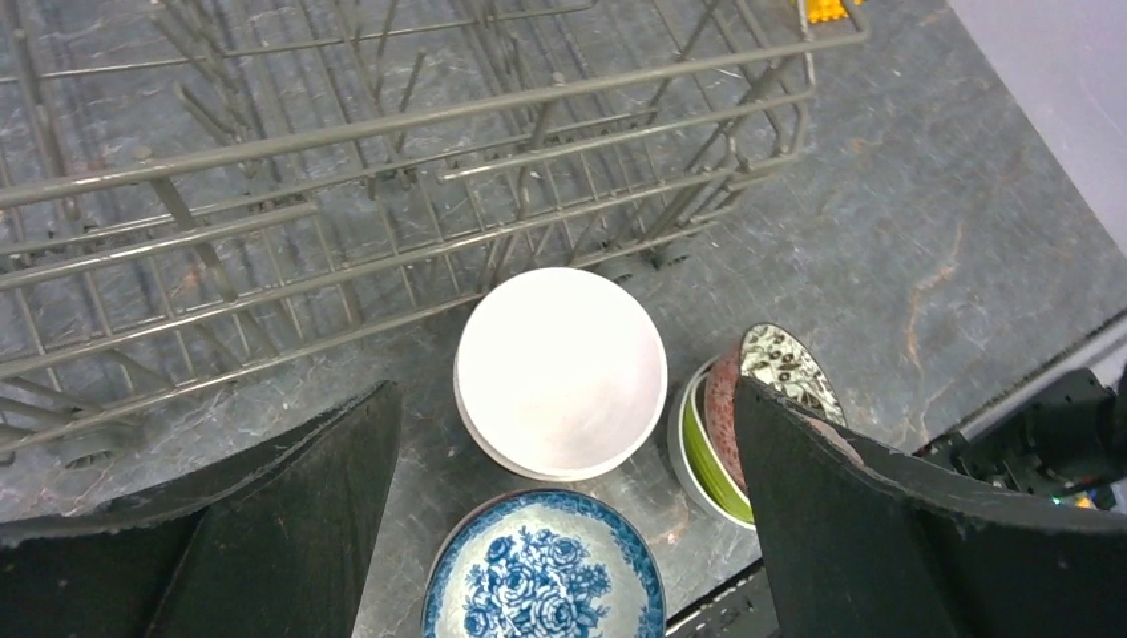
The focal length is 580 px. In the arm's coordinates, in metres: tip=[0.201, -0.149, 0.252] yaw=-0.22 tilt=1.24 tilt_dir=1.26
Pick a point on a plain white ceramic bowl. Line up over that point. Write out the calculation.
Plain white ceramic bowl: pixel (561, 372)
Where the gripper would land: (496, 455)
Offset right in the picture ≈ 0.032 m
Offset up in the picture ≈ 0.043 m
Picture right, in the arm's axes = (cos(yaw), sin(yaw)) = (cos(-0.22), sin(-0.22)) = (0.976, -0.218)
Picture up, in the arm's axes = (-sin(yaw), cos(yaw)) = (0.218, 0.976)
Move = offset right × picture right + offset up × picture up = 0.032 × (0.976, -0.218) + 0.043 × (0.218, 0.976) = (0.041, 0.035) m
Target = tip + move = (0.201, -0.149) + (0.041, 0.035) = (0.242, -0.114) m
Distance to move = √(0.041² + 0.035²) = 0.054 m
Lined up to begin with (within 0.02 m)? 0.054 ≥ 0.02, so no
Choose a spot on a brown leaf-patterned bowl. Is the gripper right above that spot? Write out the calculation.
Brown leaf-patterned bowl: pixel (768, 355)
Where the gripper would land: (496, 455)
Offset right in the picture ≈ 0.182 m
Offset up in the picture ≈ 0.072 m
Picture right, in the arm's axes = (cos(yaw), sin(yaw)) = (cos(-0.22), sin(-0.22)) = (0.976, -0.218)
Picture up, in the arm's axes = (-sin(yaw), cos(yaw)) = (0.218, 0.976)
Move = offset right × picture right + offset up × picture up = 0.182 × (0.976, -0.218) + 0.072 × (0.218, 0.976) = (0.193, 0.031) m
Target = tip + move = (0.201, -0.149) + (0.193, 0.031) = (0.394, -0.118) m
Distance to move = √(0.193² + 0.031²) = 0.195 m
Lined up (within 0.02 m)? 0.195 ≥ 0.02, so no
